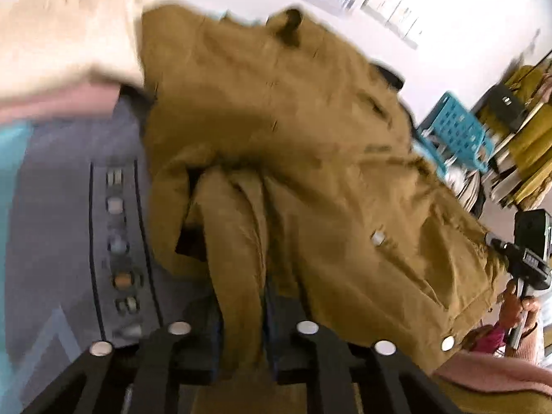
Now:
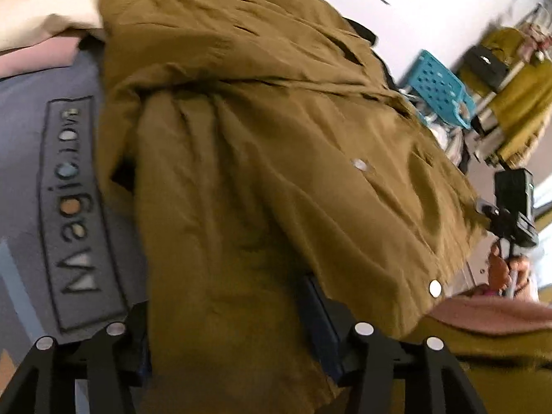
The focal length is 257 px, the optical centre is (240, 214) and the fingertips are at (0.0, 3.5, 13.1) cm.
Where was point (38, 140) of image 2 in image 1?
[86, 206]
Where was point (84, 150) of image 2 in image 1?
[132, 221]
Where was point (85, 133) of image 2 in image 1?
[132, 202]
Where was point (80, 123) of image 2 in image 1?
[126, 189]
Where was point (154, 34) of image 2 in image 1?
[200, 105]
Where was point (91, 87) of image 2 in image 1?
[134, 149]
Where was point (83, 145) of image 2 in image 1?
[131, 214]
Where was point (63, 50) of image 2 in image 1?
[103, 99]
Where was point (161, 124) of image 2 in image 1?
[216, 204]
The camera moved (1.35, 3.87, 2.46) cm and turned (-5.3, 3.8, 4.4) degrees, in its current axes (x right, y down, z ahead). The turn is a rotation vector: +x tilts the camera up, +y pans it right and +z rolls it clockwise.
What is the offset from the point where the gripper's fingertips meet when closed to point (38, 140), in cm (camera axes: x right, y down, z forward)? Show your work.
In image 1: (86, 206)
Lens distortion: too large to triangulate
Depth by eye ≈ 13.2 cm
Right of the camera ≈ -14.0 cm
Down from the camera ≈ -5.1 cm
Offset = (right, down, depth) - fingertips = (-14.0, -5.1, 13.2) - (0.0, 3.5, 13.1) = (-14.0, -8.6, 0.1) cm
Between the fingers? no
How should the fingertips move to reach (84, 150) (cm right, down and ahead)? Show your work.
In image 1: (132, 221)
Lens distortion: too large to triangulate
Depth by eye ≈ 14.2 cm
Right of the camera ≈ -10.2 cm
Down from the camera ≈ -4.1 cm
Offset = (right, down, depth) - fingertips = (-10.2, -4.1, 14.2) - (0.0, 3.5, 13.1) = (-10.2, -7.6, 1.1) cm
Between the fingers? no
